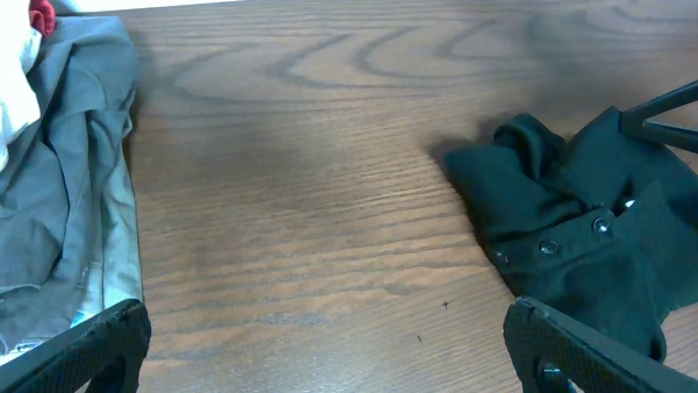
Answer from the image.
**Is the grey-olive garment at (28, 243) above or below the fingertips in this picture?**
In the picture, the grey-olive garment at (28, 243) is above the fingertips.

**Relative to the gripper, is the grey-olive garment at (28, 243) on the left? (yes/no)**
yes

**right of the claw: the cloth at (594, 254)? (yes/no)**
yes

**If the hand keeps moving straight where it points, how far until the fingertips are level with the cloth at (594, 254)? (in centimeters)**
Estimated 18.2cm.

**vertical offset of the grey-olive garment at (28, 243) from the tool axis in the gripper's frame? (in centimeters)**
Go 5.3cm down.

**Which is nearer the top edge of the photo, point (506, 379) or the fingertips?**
The fingertips are nearer the top of the photo than point (506, 379).

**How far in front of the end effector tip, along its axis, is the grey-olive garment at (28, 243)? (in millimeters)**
Close to 106mm.

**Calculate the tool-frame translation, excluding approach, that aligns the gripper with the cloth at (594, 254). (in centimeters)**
Move the gripper 21.9cm right and 11.6cm down.

